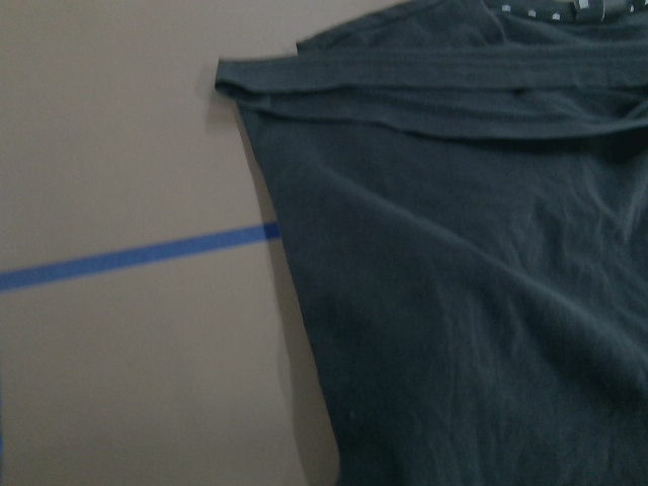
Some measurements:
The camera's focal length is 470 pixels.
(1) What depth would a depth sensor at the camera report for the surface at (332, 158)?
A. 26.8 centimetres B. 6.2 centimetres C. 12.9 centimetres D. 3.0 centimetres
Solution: A.
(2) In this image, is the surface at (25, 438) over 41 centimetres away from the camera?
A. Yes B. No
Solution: B.
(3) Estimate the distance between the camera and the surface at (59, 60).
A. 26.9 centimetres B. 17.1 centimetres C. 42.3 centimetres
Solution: A.
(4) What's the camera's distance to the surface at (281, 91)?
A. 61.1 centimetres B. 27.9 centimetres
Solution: B.
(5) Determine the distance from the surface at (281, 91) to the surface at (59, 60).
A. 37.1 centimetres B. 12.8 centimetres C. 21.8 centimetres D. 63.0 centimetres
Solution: B.
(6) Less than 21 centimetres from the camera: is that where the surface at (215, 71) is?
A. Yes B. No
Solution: B.
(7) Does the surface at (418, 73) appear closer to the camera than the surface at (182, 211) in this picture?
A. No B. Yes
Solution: A.
